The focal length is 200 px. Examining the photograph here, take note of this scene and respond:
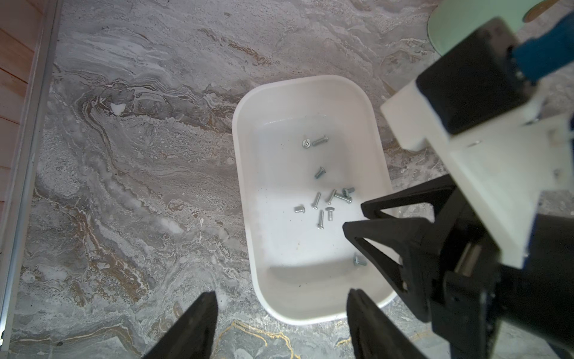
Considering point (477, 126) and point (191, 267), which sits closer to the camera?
point (477, 126)

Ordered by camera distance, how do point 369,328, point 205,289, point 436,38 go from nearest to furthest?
1. point 369,328
2. point 205,289
3. point 436,38

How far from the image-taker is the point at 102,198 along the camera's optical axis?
10.58 inches

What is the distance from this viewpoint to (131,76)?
295mm

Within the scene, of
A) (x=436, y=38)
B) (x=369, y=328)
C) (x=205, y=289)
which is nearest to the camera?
(x=369, y=328)

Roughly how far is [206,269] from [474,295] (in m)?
0.256

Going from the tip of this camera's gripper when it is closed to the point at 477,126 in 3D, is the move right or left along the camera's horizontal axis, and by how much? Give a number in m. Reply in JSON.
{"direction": "right", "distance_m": 0.077}

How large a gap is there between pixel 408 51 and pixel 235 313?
0.432 meters

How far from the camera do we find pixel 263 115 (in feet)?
0.890

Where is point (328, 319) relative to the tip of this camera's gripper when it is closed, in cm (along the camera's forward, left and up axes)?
(10.7, -4.6, -7.7)

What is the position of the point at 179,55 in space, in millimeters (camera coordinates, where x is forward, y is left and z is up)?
(301, 154, 179)

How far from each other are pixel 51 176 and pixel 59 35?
20.2 cm

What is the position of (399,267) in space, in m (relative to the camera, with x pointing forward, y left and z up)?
(0.145, -0.085, -0.057)

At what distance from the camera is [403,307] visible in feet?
0.853

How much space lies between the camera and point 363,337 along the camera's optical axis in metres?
0.078

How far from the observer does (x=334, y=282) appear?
0.833ft

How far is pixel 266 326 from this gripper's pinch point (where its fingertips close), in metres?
0.197

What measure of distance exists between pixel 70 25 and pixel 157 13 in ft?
0.427

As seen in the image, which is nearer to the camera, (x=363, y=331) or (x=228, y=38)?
(x=363, y=331)

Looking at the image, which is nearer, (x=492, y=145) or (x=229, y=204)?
(x=492, y=145)

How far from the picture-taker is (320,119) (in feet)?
0.947

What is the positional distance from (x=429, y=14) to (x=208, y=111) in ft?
1.235

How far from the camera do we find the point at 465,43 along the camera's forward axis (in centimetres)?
7.7

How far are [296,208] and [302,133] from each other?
0.099 metres

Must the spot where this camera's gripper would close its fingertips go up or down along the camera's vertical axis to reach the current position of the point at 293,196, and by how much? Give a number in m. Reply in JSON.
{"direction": "up", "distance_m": 0.034}

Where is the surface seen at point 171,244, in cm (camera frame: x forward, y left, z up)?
(26.3, 14.4, -7.5)

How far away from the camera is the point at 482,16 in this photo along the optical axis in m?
0.250
